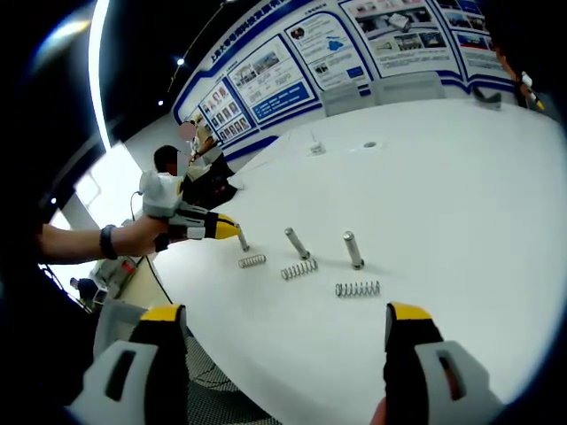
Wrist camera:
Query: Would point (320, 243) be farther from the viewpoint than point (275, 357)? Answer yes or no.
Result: Yes.
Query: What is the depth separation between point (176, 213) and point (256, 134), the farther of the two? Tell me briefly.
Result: Point (256, 134) is farther from the camera than point (176, 213) by 104.2 inches.
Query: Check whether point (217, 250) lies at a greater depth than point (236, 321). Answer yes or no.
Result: Yes.
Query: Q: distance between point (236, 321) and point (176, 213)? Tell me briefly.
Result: Point (236, 321) and point (176, 213) sit about 8.0 inches from each other.
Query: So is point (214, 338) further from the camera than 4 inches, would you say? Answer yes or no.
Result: Yes.
